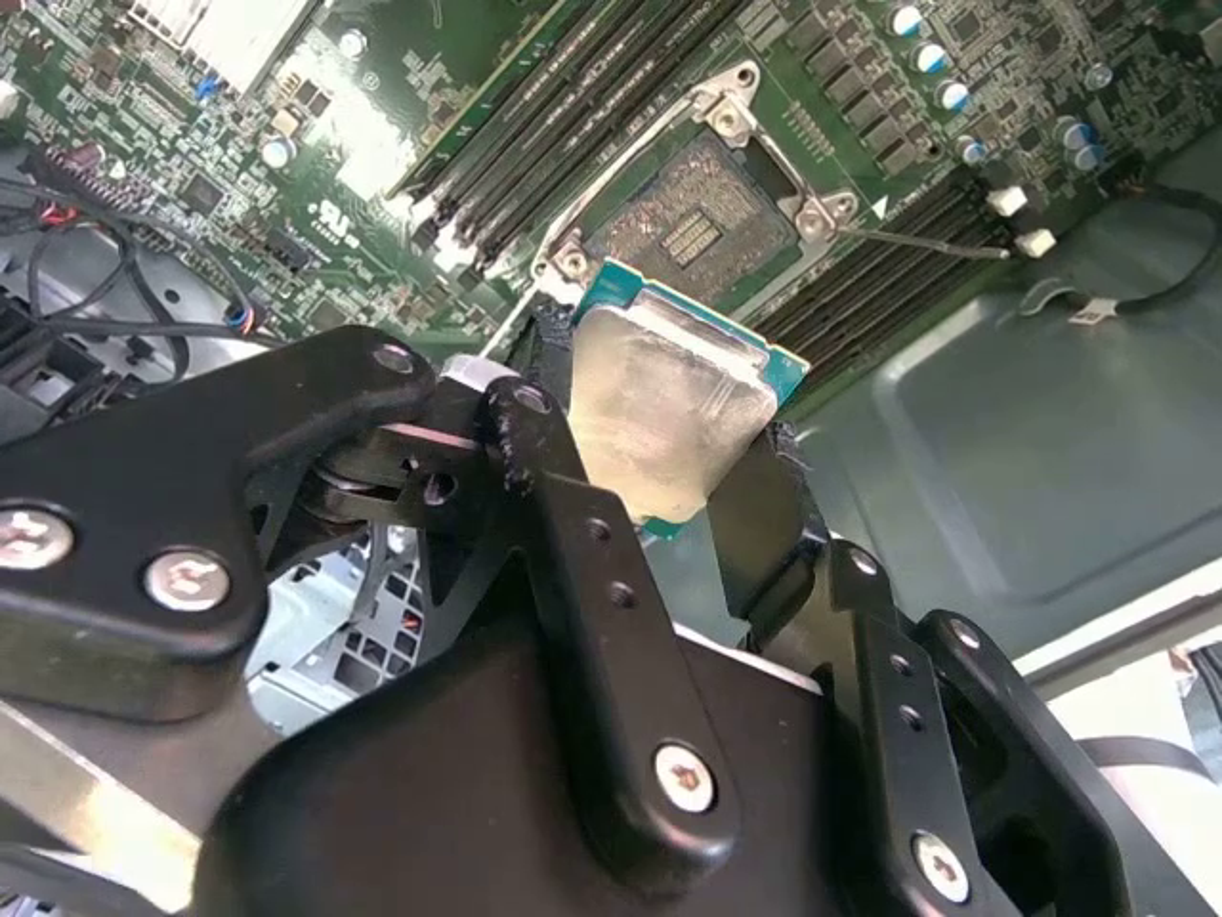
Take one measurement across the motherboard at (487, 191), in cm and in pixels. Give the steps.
Real size ≈ 34.8 cm
Endpoints: (105, 191), (1106, 191)
Size in pixels = 1106 - 105 = 1001 px
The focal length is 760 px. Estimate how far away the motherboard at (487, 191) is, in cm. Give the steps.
Depth = focal length * real size / size in pixels = 760 * 34.8 / 1001 = 26.4 cm
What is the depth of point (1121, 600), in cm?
17.0
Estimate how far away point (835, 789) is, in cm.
7.8
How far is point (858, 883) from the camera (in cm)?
6.6
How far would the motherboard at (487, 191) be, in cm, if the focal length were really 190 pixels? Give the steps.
Depth = focal length * real size / size in pixels = 190 * 34.8 / 1001 = 6.6 cm
